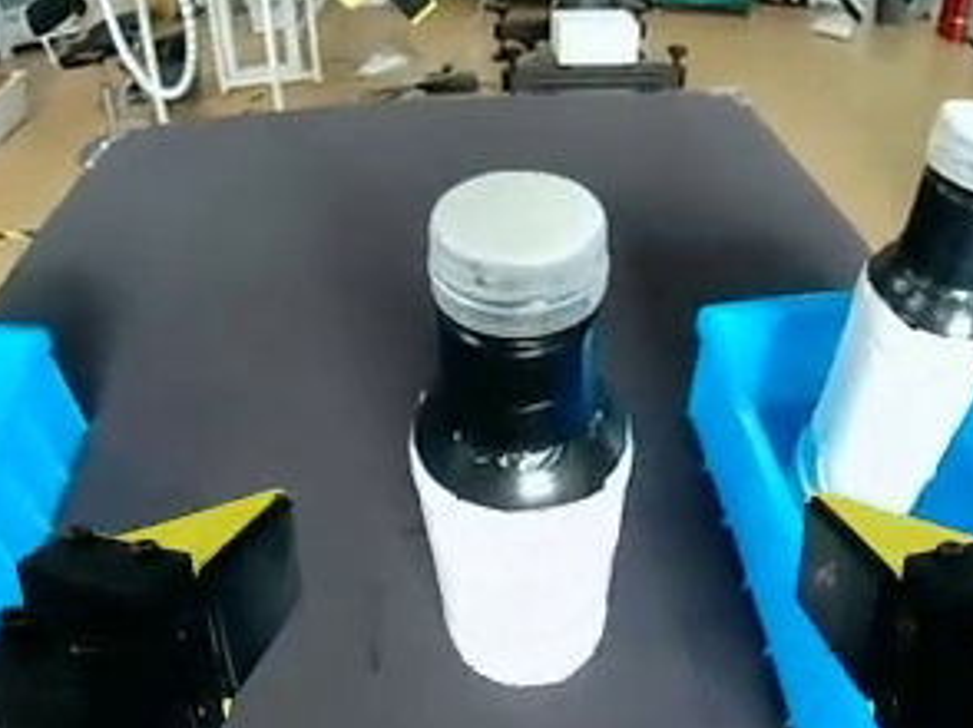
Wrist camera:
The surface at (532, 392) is 15.9 centimeters above the table.
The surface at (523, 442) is 14.3 centimeters above the table.
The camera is 27.5 centimeters above the table.
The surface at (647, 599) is 0.0 centimeters above the table.
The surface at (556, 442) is 14.1 centimeters above the table.
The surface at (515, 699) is 0.0 centimeters above the table.
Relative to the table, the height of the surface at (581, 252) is 19.2 centimeters.
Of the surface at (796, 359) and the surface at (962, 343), the surface at (796, 359) is lower.
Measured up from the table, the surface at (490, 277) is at 19.0 centimeters.
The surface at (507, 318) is 18.1 centimeters above the table.
